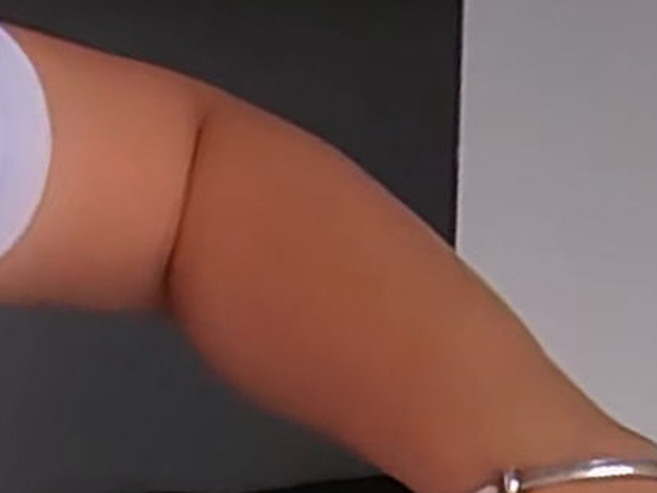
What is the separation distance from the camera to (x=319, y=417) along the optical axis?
37.8cm

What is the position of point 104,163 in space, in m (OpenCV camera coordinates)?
(-0.068, -0.025, 0.403)

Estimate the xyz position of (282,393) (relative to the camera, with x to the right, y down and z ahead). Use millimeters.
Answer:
(-14, 46, 385)

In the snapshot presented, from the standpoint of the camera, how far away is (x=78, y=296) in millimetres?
414

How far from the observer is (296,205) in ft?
1.227

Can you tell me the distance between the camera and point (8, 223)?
0.348m

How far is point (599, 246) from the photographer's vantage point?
877 mm

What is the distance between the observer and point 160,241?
40.3 cm

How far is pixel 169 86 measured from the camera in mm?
409

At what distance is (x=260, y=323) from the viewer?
37.2cm

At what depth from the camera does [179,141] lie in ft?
1.312

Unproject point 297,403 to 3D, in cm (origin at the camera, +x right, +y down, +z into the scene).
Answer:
(-0.9, 4.8, 38.3)

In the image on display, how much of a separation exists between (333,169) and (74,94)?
8.3 centimetres
